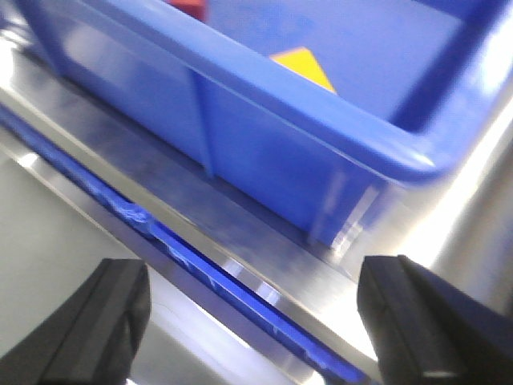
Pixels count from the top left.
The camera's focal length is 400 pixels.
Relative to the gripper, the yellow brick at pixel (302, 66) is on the right.
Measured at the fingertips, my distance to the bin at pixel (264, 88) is 9 cm.
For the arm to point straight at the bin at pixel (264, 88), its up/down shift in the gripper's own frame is 5 cm up.
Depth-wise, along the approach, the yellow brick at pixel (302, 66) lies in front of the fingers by 27 cm.
